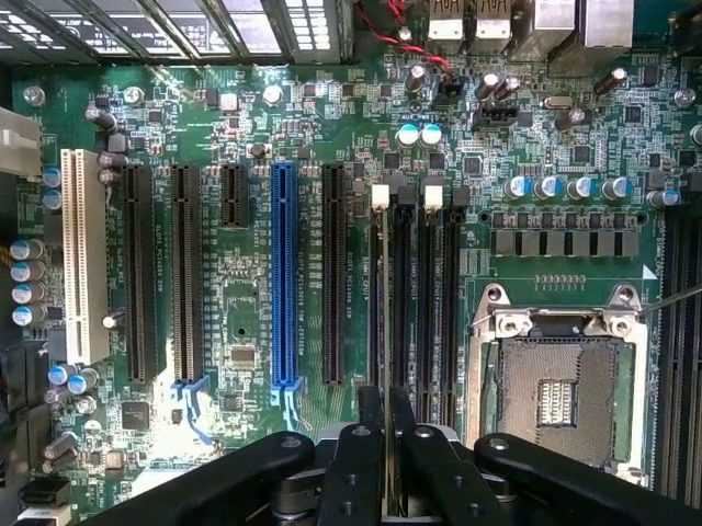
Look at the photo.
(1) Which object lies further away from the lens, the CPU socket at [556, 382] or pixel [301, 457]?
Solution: CPU socket at [556, 382]
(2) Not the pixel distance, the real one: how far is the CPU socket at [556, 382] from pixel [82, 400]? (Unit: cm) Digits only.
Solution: 20.3
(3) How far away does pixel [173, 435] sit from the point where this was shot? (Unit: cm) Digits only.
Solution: 18.7
